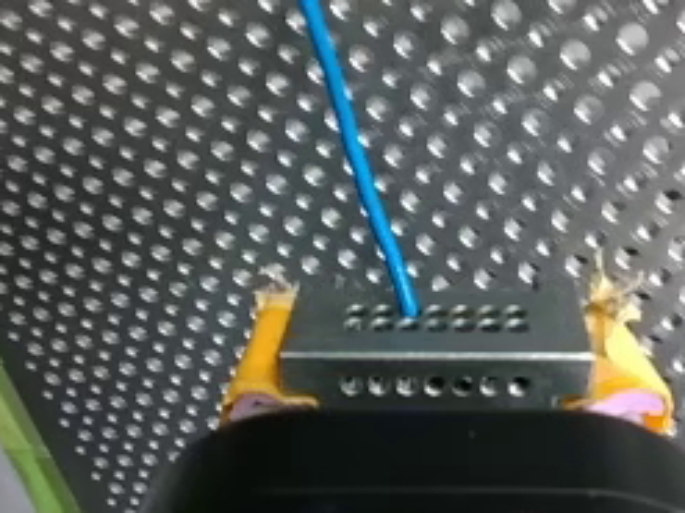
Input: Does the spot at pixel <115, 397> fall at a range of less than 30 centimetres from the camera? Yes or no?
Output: no
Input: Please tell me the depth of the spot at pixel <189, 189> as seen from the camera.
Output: approx. 38.7 centimetres
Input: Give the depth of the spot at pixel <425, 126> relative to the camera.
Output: approx. 32.0 centimetres
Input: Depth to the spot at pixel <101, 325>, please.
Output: approx. 45.8 centimetres
